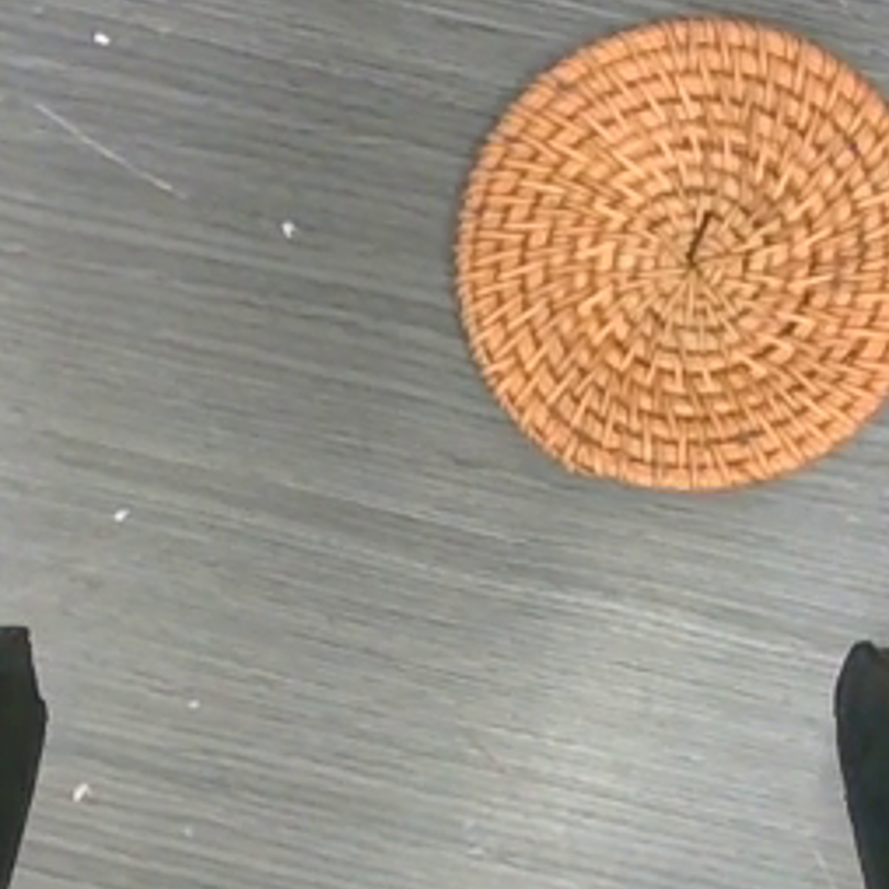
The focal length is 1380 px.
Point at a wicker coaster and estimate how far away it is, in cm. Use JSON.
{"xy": [701, 218], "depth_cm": 28.3}
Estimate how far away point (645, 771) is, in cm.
30.7
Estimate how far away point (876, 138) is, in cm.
27.8
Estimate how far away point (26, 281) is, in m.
0.30
